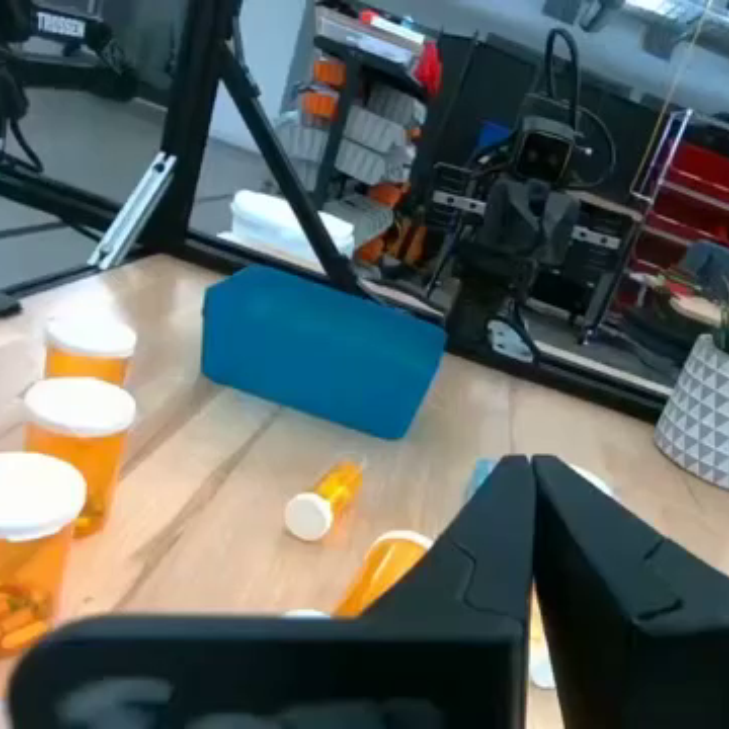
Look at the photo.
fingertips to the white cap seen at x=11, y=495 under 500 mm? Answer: yes
